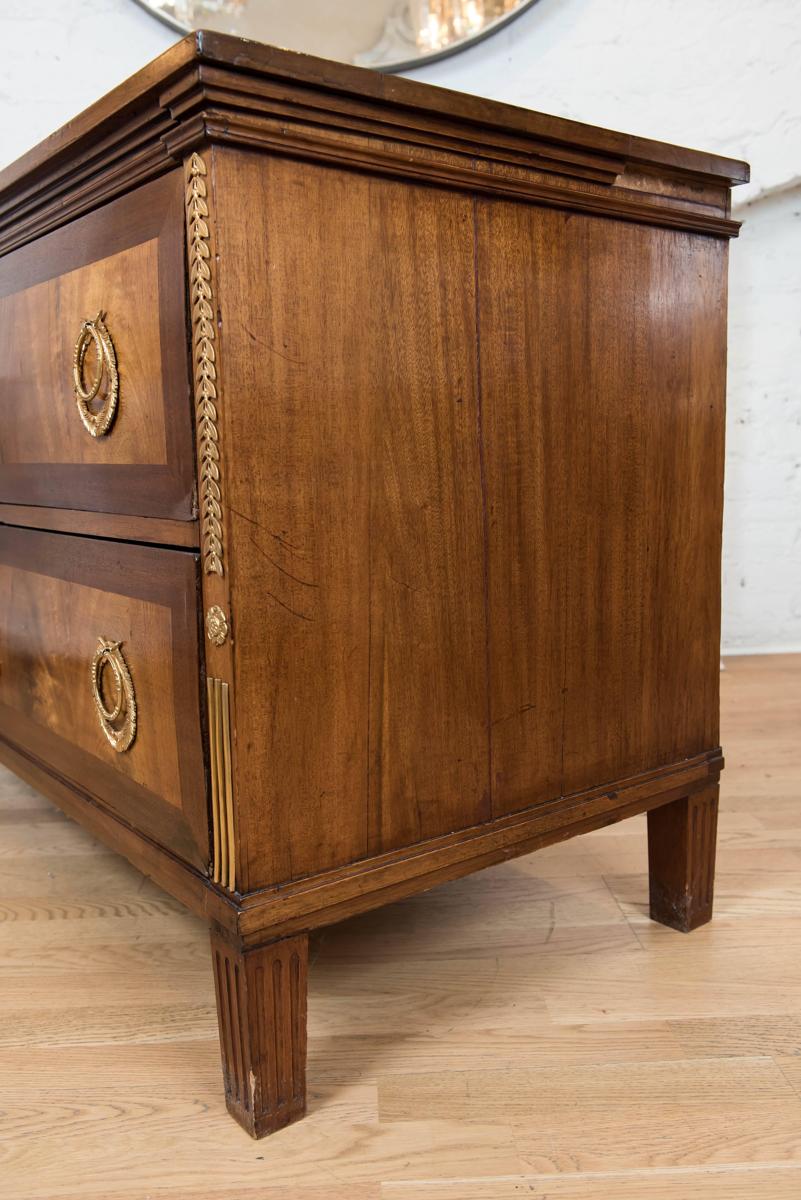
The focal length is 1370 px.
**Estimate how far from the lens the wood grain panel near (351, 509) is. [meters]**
Maybe 1.116 m.

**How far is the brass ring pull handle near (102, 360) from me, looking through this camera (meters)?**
Its depth is about 1.188 m.

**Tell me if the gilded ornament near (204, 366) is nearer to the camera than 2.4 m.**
yep

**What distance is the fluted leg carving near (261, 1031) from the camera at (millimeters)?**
I'd say 1110 mm.

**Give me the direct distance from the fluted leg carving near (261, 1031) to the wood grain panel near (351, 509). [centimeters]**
The distance is about 43.0 cm.

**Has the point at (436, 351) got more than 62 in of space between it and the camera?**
nope

